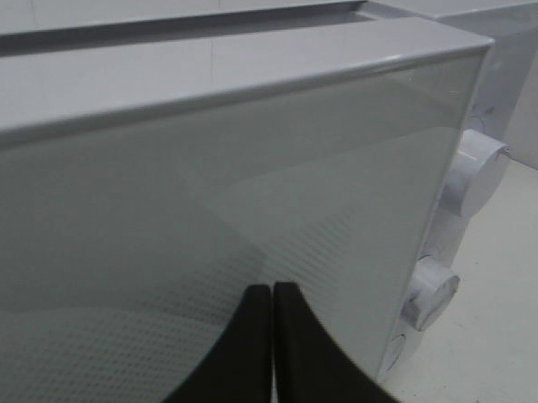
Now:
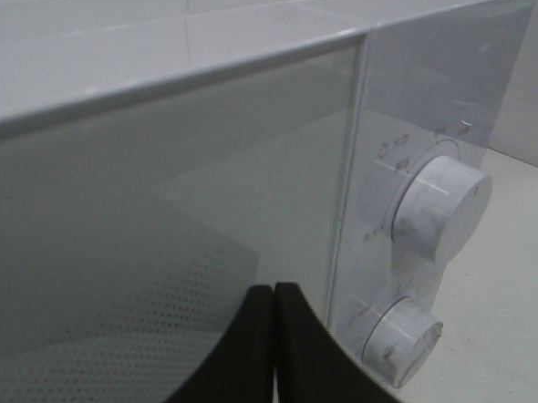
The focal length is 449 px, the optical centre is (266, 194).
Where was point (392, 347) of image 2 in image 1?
[417, 293]
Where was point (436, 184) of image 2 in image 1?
[465, 152]
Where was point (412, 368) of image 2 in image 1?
[432, 315]
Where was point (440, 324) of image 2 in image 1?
[458, 278]
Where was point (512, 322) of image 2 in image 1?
[516, 306]
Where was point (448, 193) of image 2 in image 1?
[474, 157]
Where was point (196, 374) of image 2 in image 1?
on the gripper
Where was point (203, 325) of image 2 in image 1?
moved
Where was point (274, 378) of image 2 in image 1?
on the gripper
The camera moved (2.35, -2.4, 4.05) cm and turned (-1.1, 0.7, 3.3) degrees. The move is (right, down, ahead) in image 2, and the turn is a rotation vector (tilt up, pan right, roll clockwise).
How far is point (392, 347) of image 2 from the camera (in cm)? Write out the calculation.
Same point in image 1: (417, 293)
Lens distortion: small
Without the rotation = (417, 293) rotated by (1.1, -0.7, -3.3) degrees = (416, 275)
Parallax in y = 275 - 347 = -72 px
Pixels from centre = 275 - 194 = 81 px
Depth = (focal length * move down - pixels from centre * move ahead) / parallax = (449 * (-2.4) - 81 * 4.05) / (-72) = (-1077.6 - 328.05) / (-72) = -1405.65 / (-72) = 19.5 cm
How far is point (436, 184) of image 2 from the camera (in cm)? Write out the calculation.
Same point in image 1: (465, 152)
Lens distortion: small
Without the rotation = (465, 152) rotated by (1.1, -0.7, -3.3) degrees = (456, 132)
Parallax in y = 132 - 184 = -52 px
Pixels from centre = 132 - 194 = -62 px
Depth = (focal length * move down - pixels from centre * move ahead) / parallax = (449 * (-2.4) - (-62) * 4.05) / (-52) = (-1077.6 - (-251.1)) / (-52) = -826.5 / (-52) = 15.9 cm
